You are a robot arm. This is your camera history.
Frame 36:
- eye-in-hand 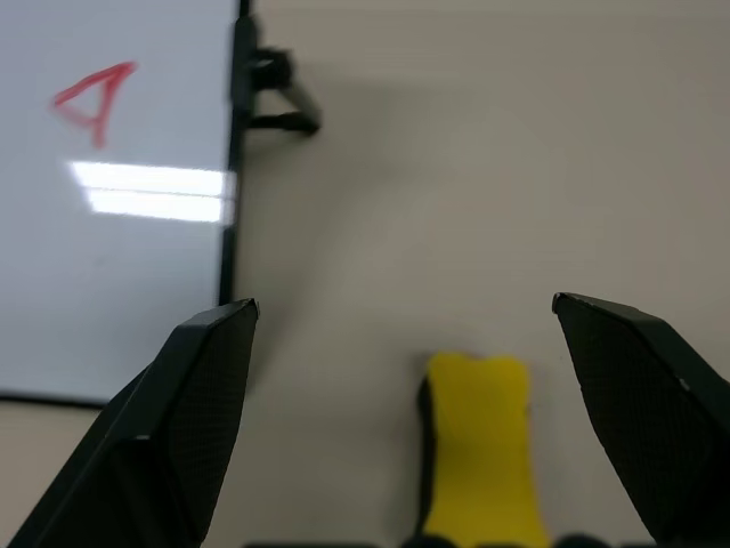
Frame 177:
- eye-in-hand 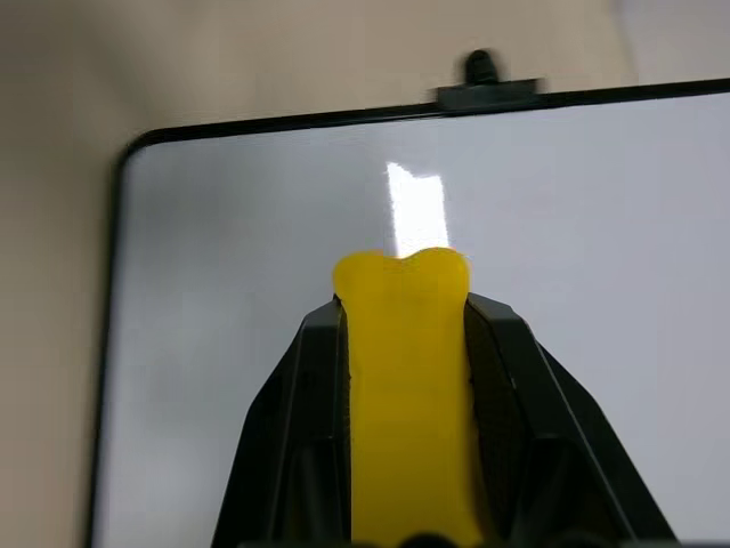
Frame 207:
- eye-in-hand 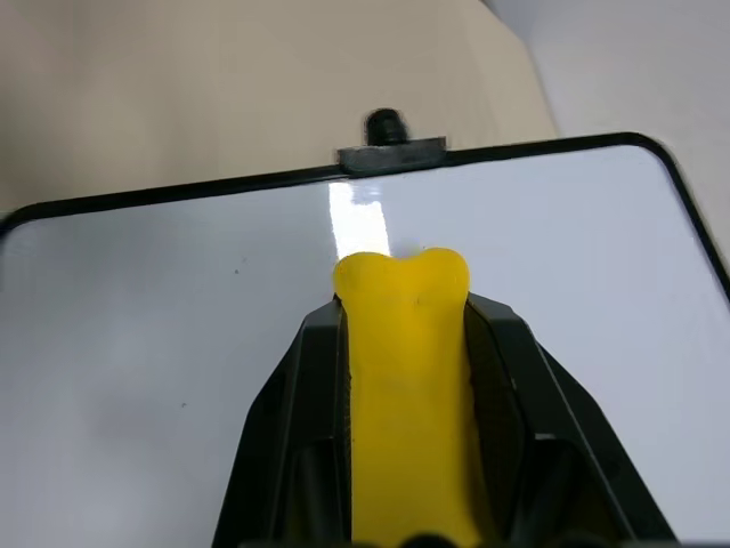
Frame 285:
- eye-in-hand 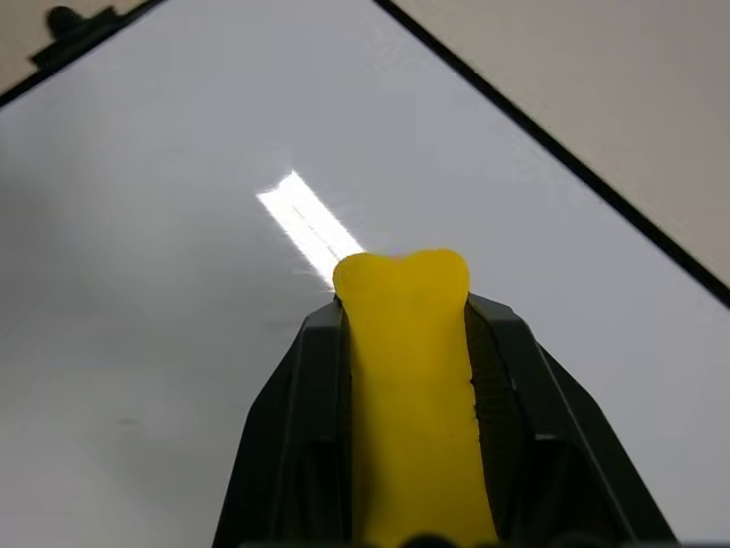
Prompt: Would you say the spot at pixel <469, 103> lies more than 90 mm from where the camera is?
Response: yes

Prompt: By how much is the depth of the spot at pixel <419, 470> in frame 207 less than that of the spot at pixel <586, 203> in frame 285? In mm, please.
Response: 37 mm

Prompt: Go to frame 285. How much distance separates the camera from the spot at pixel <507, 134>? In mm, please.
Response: 127 mm

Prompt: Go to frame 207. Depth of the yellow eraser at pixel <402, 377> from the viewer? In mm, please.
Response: 90 mm

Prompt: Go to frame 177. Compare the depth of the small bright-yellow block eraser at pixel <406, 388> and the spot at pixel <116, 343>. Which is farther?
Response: the spot at pixel <116, 343>

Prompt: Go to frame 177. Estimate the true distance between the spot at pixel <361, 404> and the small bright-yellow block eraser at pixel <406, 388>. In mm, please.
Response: 9 mm

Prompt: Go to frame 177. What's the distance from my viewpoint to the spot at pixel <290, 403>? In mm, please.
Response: 66 mm

